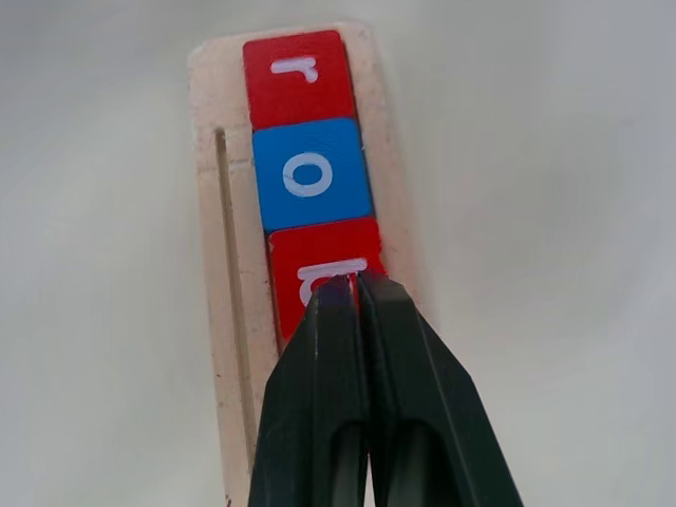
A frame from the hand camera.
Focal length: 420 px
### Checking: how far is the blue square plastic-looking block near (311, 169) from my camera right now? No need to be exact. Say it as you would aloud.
five inches

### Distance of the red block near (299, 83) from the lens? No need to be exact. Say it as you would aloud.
five inches

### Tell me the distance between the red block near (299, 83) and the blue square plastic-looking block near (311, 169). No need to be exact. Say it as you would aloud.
one inch

